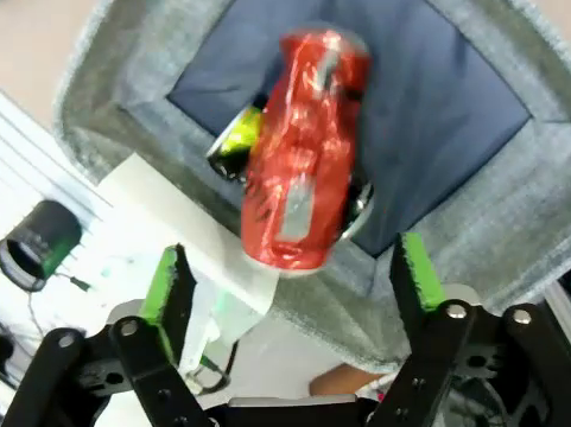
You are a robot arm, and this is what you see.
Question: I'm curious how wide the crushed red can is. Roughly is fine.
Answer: 5 centimeters

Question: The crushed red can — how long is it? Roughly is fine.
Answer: 12 centimeters

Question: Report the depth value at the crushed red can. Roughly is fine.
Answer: 21 centimeters

